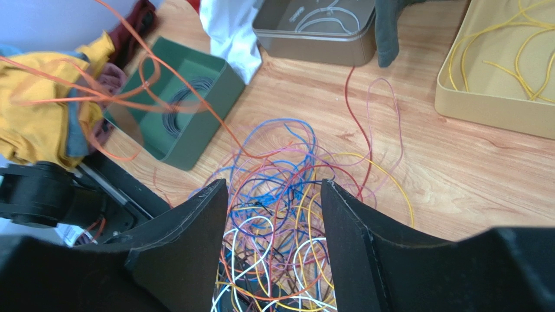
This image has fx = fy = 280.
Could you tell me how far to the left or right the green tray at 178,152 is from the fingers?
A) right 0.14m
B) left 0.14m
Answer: B)
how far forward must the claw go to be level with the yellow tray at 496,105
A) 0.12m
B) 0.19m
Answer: A)
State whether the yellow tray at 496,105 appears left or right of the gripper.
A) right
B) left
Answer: A)
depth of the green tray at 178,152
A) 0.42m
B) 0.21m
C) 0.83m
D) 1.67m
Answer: A)
